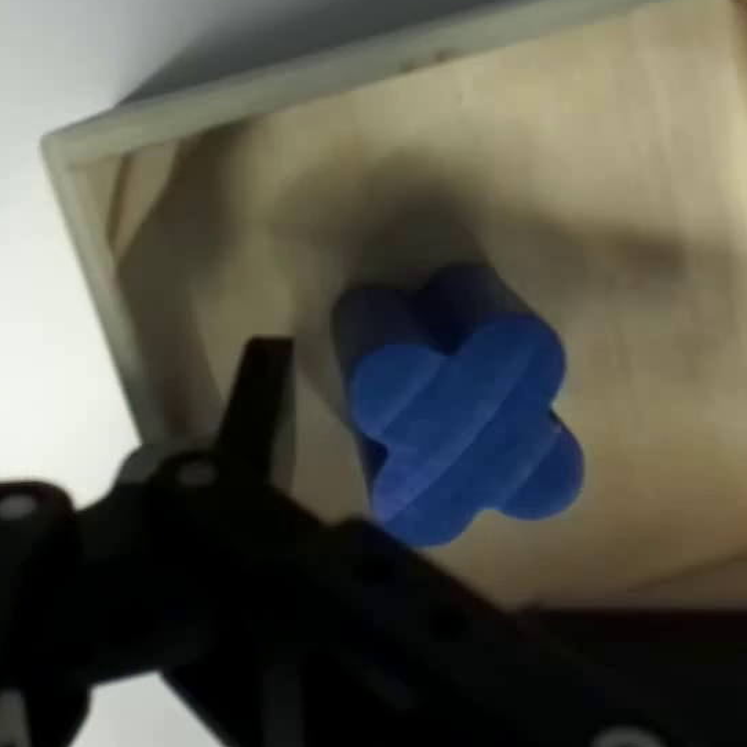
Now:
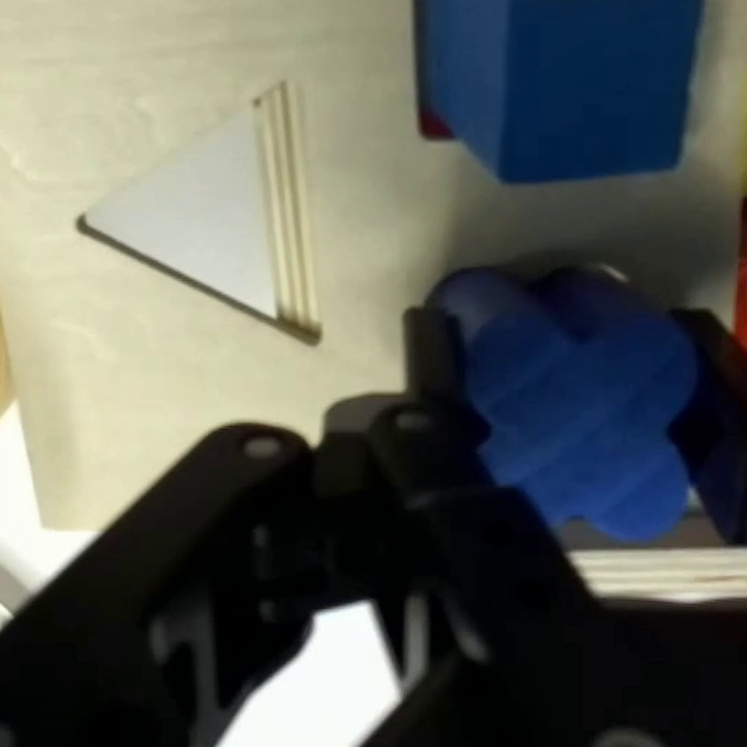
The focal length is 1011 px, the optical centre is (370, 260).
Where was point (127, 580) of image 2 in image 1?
on the gripper
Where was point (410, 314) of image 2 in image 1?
on the gripper
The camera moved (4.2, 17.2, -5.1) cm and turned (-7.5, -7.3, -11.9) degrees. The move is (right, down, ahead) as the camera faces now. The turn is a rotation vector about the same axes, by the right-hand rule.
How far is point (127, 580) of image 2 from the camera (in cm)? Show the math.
Match in image 1: it moves with the camera, so can't triangulate
Depth by eye ≈ 9.6 cm
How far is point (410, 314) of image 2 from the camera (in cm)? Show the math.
Match in image 1: it moves with the camera, so can't triangulate
Depth by eye ≈ 16.0 cm
